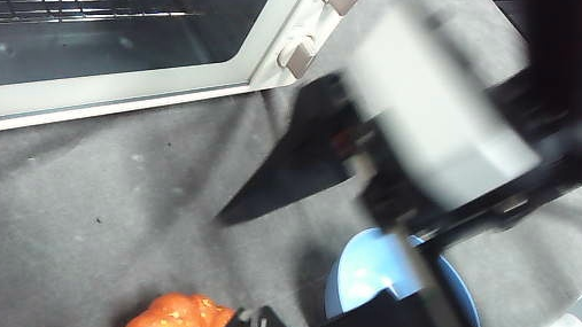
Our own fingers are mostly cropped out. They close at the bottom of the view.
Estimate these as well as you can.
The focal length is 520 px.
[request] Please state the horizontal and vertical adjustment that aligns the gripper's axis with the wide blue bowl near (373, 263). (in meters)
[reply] Right by 0.104 meters / down by 0.146 meters.
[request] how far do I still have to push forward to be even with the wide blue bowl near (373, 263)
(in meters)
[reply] 0.309 meters.
